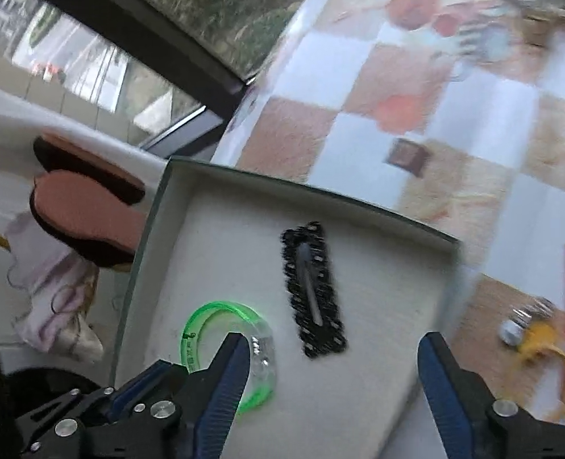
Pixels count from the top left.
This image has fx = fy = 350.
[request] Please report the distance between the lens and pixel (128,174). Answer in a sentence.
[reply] Pixel (128,174) lies at roughly 23.8 in from the camera.
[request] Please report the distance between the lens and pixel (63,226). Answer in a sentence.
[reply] Pixel (63,226) lies at roughly 16.7 in from the camera.
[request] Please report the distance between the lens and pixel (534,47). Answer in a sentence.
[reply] Pixel (534,47) lies at roughly 6.9 in from the camera.
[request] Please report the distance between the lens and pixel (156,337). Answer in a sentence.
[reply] Pixel (156,337) lies at roughly 10.9 in from the camera.
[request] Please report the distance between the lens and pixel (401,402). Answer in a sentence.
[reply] Pixel (401,402) lies at roughly 6.9 in from the camera.
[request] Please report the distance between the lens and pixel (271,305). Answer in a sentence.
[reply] Pixel (271,305) lies at roughly 8.9 in from the camera.
